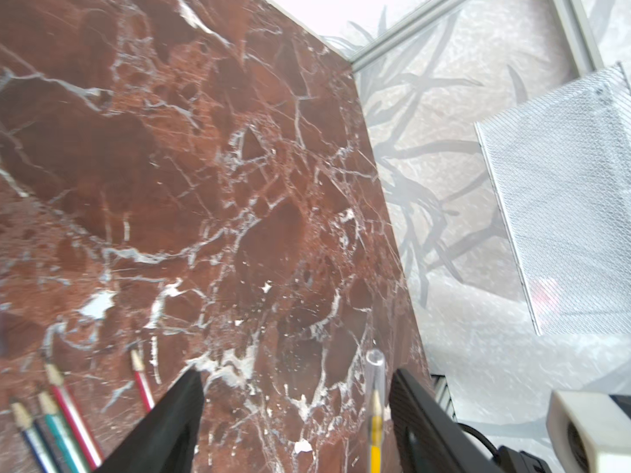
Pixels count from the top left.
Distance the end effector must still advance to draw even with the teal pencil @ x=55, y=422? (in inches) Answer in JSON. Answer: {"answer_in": 1.4}
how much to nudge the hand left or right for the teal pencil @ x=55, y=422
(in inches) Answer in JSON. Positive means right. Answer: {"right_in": -5.4}
